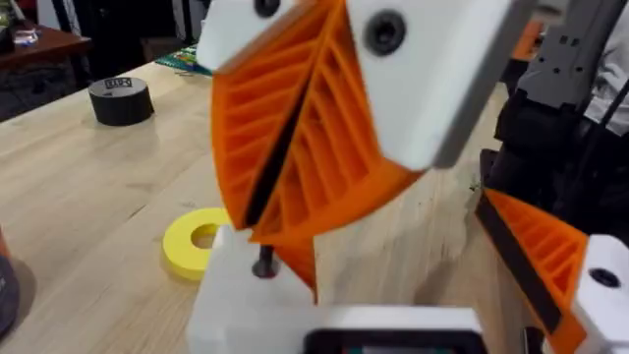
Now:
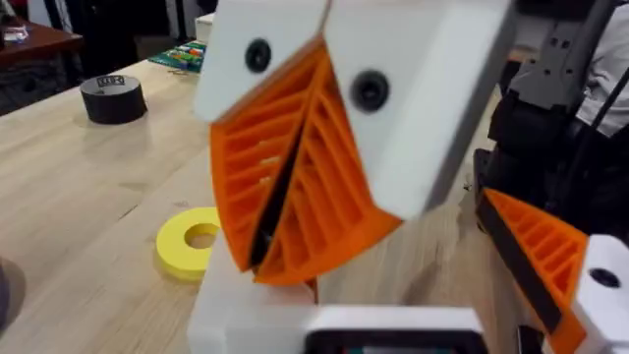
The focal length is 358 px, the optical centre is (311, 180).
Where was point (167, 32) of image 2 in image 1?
[174, 34]
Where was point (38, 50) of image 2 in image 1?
[47, 53]
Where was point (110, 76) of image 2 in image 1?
[118, 78]
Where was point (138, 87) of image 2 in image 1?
[145, 88]
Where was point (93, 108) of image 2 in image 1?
[101, 110]
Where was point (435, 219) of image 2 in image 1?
[441, 219]
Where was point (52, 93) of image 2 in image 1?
[61, 95]
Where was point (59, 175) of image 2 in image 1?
[68, 176]
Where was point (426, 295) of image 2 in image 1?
[430, 297]
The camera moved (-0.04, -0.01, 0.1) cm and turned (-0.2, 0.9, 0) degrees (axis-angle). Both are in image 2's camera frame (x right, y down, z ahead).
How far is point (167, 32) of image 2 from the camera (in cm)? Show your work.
In image 1: (174, 34)
Lens distortion: small
Corrected for the turn = (174, 34) rotated by (0.2, -0.9, 0) degrees = (167, 32)
Parallax in x = 167 − 167 = 0 px, too small to triangulate
Depth by eye ≈ 208.7 cm
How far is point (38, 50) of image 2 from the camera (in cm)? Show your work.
In image 1: (47, 53)
Lens distortion: small
Corrected for the turn = (47, 53) rotated by (0.2, -0.9, 0) degrees = (38, 50)
Parallax in x = 38 − 38 = 0 px, too small to triangulate
Depth by eye ≈ 109.7 cm
